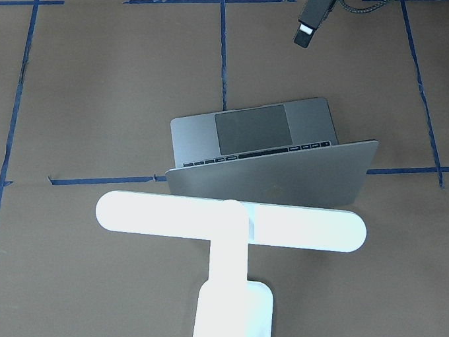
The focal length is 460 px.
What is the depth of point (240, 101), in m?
0.90
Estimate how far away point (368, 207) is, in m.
0.82
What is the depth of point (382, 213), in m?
0.82
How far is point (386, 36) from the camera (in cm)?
97.7
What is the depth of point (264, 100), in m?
0.90
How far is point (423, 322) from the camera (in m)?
0.75
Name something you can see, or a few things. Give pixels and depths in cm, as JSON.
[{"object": "grey open laptop", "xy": [293, 156], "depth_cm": 64.1}, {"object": "white desk lamp", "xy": [234, 318], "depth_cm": 41.7}]
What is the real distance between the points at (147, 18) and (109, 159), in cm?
31.8
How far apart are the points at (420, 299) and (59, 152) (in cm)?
68.5
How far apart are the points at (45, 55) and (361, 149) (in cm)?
65.7
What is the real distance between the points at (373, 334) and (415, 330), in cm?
7.1
